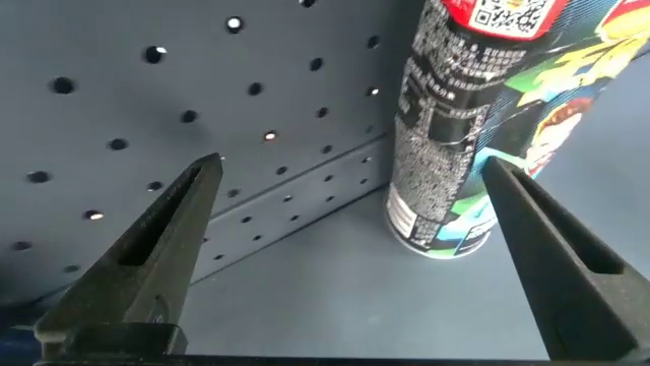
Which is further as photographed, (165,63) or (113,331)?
(165,63)

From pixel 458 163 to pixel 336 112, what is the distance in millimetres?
54

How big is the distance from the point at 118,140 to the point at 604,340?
0.136 m

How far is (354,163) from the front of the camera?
18.2 cm

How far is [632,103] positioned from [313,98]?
0.274 metres

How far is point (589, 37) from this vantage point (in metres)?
0.093

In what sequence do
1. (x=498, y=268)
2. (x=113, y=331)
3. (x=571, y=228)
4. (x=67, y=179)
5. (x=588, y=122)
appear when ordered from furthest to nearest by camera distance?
(x=588, y=122) → (x=498, y=268) → (x=67, y=179) → (x=571, y=228) → (x=113, y=331)

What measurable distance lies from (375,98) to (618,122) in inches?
8.69

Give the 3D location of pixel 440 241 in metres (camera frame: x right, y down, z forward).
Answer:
(0.061, 0.029, 0.176)

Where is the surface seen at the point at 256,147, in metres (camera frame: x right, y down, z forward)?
(-0.028, -0.016, 0.139)

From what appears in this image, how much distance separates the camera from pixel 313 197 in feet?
0.621

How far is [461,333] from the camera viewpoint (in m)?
0.180

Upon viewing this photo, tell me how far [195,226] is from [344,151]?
0.296ft

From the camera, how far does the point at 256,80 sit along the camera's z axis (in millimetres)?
114

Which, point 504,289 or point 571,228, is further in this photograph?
point 504,289

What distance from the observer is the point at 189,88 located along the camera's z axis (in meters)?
0.105

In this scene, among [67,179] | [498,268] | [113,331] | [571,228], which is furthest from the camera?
[498,268]

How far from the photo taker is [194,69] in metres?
0.101

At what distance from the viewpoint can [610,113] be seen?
0.826 ft

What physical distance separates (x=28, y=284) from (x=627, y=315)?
19.3cm

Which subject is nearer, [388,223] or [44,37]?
[44,37]

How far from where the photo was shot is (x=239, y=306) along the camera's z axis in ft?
0.625

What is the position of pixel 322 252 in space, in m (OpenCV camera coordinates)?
(-0.001, 0.040, 0.205)
